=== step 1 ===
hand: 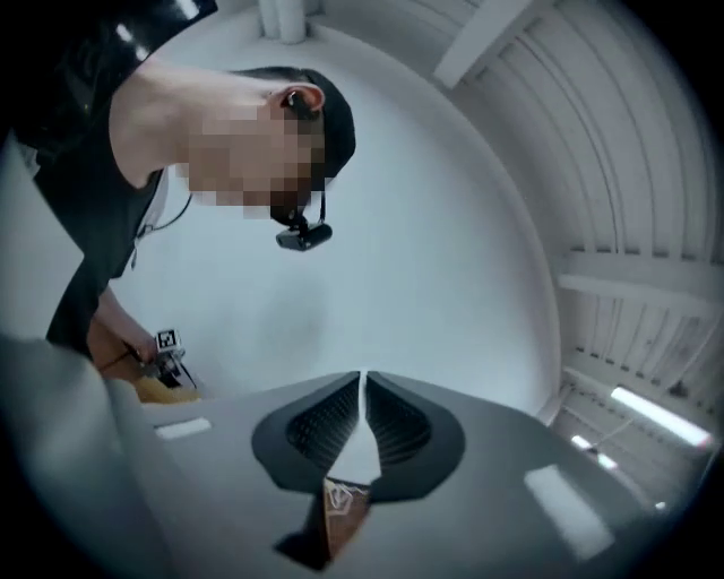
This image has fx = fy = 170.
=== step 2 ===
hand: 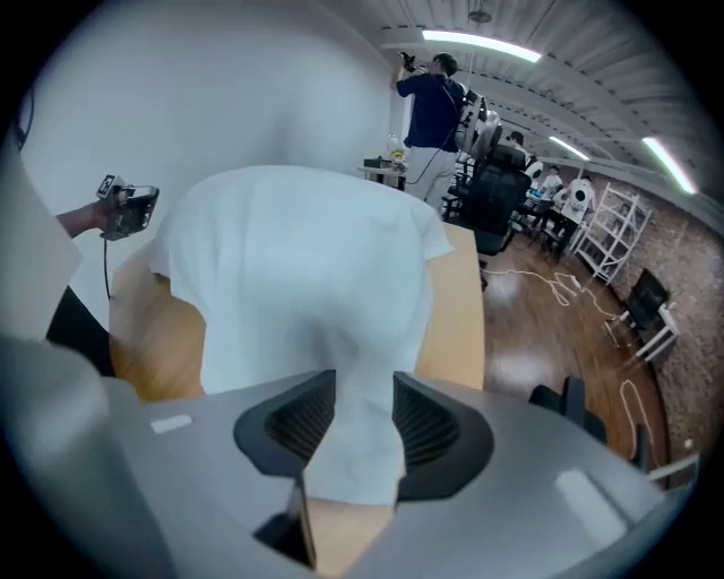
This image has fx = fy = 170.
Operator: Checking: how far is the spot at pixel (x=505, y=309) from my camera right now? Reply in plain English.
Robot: The spot at pixel (x=505, y=309) has a depth from the camera of 124.2 cm.
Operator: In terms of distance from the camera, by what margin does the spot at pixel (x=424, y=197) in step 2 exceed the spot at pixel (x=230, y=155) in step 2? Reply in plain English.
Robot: From the camera, the spot at pixel (x=424, y=197) in step 2 is more distant than the spot at pixel (x=230, y=155) in step 2 by 45.7 cm.
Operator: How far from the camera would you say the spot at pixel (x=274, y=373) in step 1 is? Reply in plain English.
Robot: The range from the camera to the spot at pixel (x=274, y=373) in step 1 is 81.3 cm.
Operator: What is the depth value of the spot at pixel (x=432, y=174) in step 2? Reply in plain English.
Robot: The estimated depth of the spot at pixel (x=432, y=174) in step 2 from the camera is 114.8 cm.
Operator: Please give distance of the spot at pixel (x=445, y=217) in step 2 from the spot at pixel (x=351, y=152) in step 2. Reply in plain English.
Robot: The vector from the spot at pixel (x=445, y=217) in step 2 to the spot at pixel (x=351, y=152) in step 2 has a length of 182.8 cm.
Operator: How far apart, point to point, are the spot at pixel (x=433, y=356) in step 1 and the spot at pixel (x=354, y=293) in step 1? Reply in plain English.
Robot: The actual distance between the spot at pixel (x=433, y=356) in step 1 and the spot at pixel (x=354, y=293) in step 1 is close to 65.7 cm.
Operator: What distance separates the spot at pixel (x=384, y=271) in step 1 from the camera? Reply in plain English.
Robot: In camera coordinates, the spot at pixel (x=384, y=271) in step 1 has a depth of 81.2 cm.
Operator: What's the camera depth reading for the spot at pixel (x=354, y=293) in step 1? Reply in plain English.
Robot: The spot at pixel (x=354, y=293) in step 1 is at a depth of 80.8 cm.
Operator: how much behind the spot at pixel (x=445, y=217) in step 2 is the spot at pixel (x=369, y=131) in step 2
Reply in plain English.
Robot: Depth-wise, the spot at pixel (x=369, y=131) in step 2 exceeds the spot at pixel (x=445, y=217) in step 2 by 91.1 cm.
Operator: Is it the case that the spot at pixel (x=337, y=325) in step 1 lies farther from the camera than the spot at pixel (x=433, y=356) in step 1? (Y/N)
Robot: N
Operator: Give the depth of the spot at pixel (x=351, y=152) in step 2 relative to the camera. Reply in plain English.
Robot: The depth of the spot at pixel (x=351, y=152) in step 2 is 213.4 cm.
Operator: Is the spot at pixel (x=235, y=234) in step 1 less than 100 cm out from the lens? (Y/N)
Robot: Y
